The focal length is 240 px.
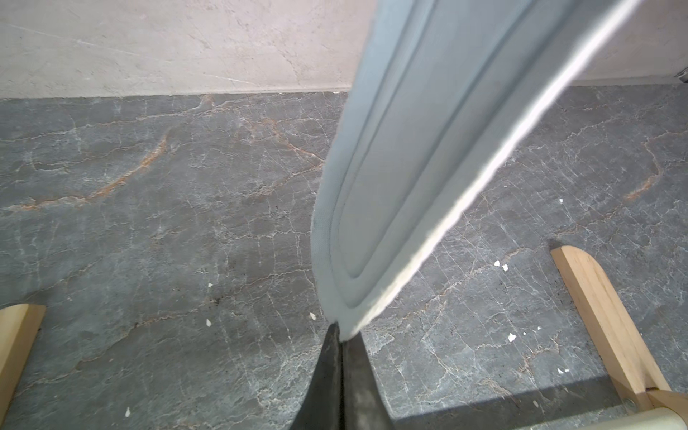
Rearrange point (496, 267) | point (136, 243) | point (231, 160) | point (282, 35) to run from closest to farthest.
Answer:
1. point (136, 243)
2. point (496, 267)
3. point (231, 160)
4. point (282, 35)

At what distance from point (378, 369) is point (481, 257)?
124 mm

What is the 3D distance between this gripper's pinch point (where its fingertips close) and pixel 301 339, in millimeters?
90

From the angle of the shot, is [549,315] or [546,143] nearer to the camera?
[549,315]

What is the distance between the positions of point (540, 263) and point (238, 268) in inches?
10.21

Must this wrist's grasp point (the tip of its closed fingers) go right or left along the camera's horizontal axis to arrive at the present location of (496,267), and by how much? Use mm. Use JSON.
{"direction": "right", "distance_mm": 133}

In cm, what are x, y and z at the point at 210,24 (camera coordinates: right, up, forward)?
(-12.8, 16.4, 23.2)

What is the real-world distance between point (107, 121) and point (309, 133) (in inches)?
7.76

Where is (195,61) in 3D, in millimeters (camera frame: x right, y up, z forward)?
(-157, 143, 255)

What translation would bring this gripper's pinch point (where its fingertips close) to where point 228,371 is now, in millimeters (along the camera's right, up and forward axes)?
(-76, -52, 64)

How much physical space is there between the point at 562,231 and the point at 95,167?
1.429ft

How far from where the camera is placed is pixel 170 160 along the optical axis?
224 mm

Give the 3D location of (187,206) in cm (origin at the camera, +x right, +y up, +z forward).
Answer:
(-13.3, -0.1, 20.6)

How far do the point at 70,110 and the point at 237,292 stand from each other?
0.813 ft

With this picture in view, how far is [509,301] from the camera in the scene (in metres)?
0.197

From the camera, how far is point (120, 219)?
0.196 metres

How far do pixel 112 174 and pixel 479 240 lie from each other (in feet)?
1.090

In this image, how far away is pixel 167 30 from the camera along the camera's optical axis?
0.230 m

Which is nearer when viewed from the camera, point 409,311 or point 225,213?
point 409,311

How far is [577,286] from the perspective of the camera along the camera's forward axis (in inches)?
7.84

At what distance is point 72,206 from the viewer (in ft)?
0.644

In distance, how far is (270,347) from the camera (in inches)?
6.58

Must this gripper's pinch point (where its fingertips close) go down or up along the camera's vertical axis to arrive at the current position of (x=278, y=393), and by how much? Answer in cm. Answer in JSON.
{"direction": "down", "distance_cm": 6.4}

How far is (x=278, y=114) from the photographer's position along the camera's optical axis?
262 mm

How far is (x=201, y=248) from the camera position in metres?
0.192

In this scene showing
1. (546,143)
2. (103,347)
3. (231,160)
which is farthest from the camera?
(546,143)

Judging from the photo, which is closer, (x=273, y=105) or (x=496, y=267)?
(x=496, y=267)
